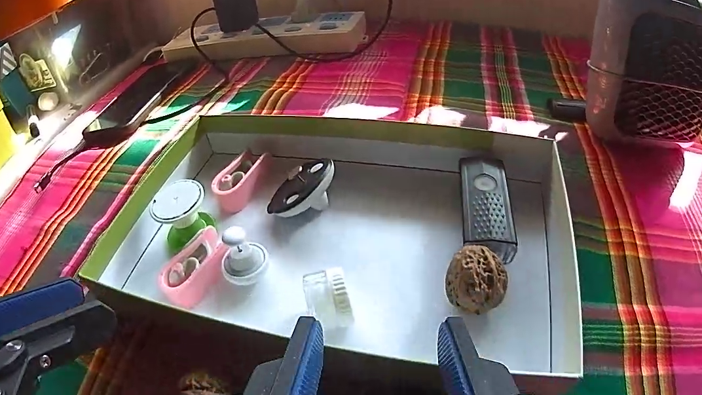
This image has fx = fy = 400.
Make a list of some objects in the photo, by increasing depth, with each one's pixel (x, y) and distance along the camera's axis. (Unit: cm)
- clear plastic cap: [326, 291], 17.1 cm
- pink plastic toy: [185, 280], 19.5 cm
- white spinning top: [244, 263], 19.5 cm
- gray remote control: [488, 221], 19.5 cm
- black and white top: [306, 188], 22.5 cm
- pink plastic toy: [234, 186], 25.1 cm
- black smartphone: [118, 122], 32.3 cm
- white power strip: [343, 32], 38.9 cm

